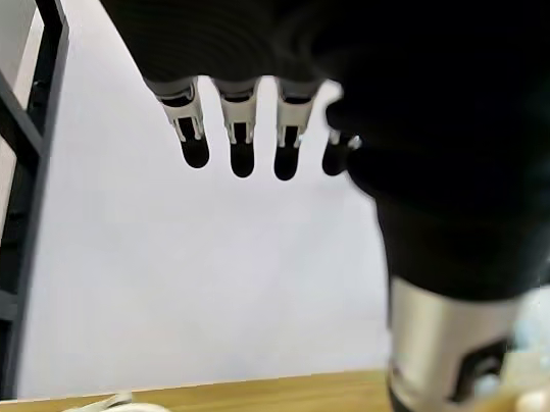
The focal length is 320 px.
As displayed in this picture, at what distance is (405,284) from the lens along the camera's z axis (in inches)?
2.83

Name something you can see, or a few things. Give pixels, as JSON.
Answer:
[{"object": "pale wall", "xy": [187, 278]}, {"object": "black rack post", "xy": [15, 195]}, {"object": "wooden shelf", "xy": [279, 410]}]

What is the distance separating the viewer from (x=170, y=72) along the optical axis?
9.0cm

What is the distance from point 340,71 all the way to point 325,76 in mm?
13

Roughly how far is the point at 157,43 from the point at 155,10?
0.011 m

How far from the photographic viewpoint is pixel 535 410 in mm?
271

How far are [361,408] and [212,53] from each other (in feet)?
1.107

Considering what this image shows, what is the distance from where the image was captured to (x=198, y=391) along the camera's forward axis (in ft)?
0.873

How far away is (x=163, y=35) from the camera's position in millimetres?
75

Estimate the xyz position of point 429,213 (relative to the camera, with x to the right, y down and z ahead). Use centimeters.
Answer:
(2.9, 0.2, 5.9)

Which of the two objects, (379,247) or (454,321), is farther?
(379,247)

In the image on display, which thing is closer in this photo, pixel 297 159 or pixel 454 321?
pixel 454 321

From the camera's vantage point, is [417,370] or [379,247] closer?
[417,370]

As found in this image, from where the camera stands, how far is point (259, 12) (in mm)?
63

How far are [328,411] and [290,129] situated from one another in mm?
273

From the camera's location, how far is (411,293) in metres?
0.072

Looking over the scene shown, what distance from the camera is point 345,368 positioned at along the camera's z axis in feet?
1.220

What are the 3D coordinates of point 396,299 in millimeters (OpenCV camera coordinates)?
(30, 23, 77)
